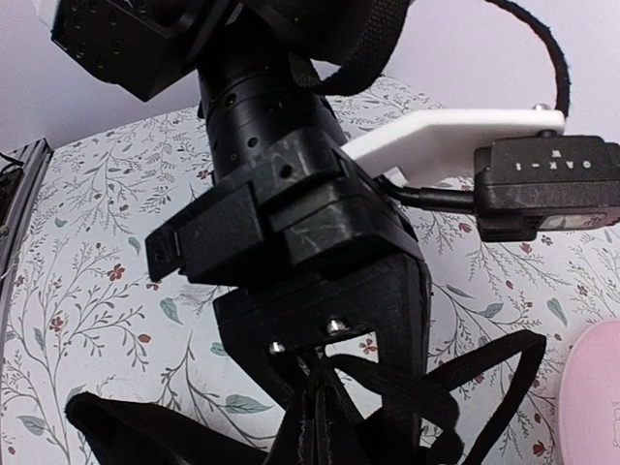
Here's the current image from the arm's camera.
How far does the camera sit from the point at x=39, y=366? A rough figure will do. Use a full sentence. Relative to the camera, the point at x=39, y=366 sits at a depth of 19 centimetres.
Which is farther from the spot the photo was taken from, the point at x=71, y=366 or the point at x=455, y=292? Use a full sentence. Of the point at x=71, y=366 and the point at x=455, y=292, the one farther from the camera is the point at x=455, y=292.
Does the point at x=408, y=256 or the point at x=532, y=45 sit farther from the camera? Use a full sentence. Checking the point at x=408, y=256 against the point at x=532, y=45, the farther from the camera turns out to be the point at x=532, y=45.
